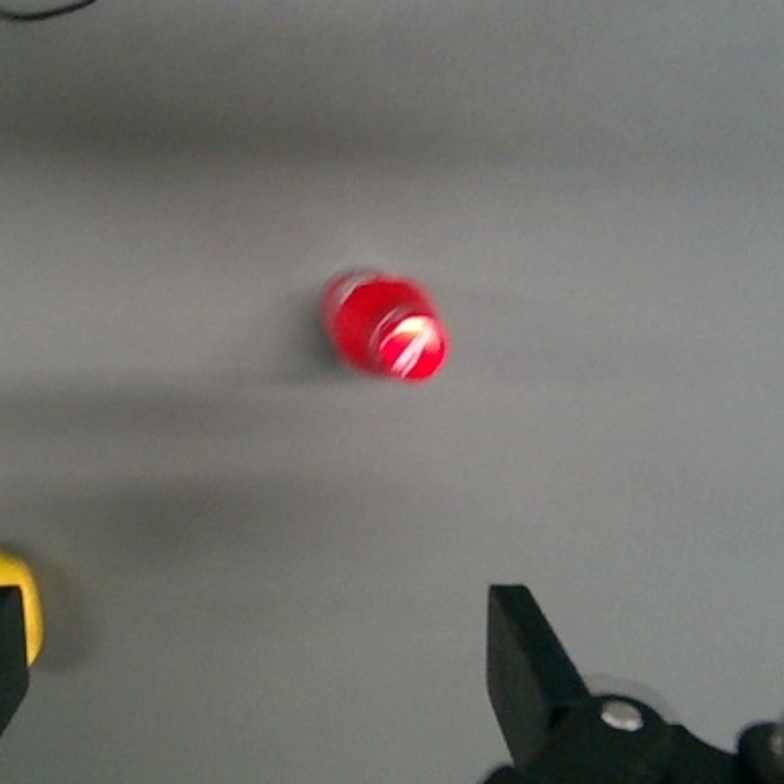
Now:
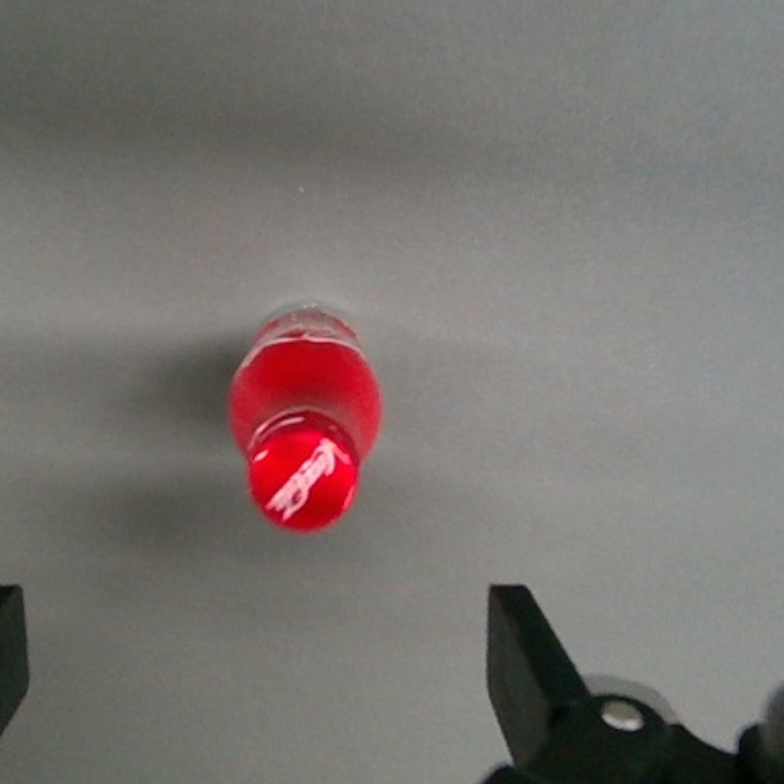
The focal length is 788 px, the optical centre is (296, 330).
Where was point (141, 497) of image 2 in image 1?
[241, 424]
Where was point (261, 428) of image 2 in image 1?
[380, 324]
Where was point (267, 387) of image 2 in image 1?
[369, 307]
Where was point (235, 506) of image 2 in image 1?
[313, 425]
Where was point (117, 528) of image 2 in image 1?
[223, 449]
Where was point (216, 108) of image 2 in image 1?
[283, 125]
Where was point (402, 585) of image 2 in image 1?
[442, 476]
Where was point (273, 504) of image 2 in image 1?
[397, 365]
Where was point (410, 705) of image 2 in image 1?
[454, 570]
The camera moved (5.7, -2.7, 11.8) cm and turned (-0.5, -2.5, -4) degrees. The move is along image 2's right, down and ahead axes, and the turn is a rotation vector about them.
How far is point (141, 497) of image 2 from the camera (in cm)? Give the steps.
In image 1: (241, 424)
Lens distortion: small
Without the rotation = (241, 424) rotated by (0.5, 2.5, 4) degrees = (269, 414)
Disparity in x = 269 - 141 = 128 px
Pixels from centre = 269 - 296 = -27 px
Depth = (focal length * move right - pixels from centre * move ahead) / disparity = (788 * 5.7 - (-27) * 11.8) / 128 = (4491.6 - (-318.6)) / 128 = 4810.2 / 128 = 37.6 cm
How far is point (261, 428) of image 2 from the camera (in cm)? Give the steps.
In image 1: (380, 324)
Lens distortion: small
Without the rotation = (380, 324) rotated by (0.5, 2.5, 4) degrees = (415, 324)
Disparity in x = 415 - 261 = 154 px
Pixels from centre = 415 - 296 = 119 px
Depth = (focal length * move right - pixels from centre * move ahead) / disparity = (788 * 5.7 - 119 * 11.8) / 154 = (4491.6 - 1404.2) / 154 = 3087.4 / 154 = 20.0 cm
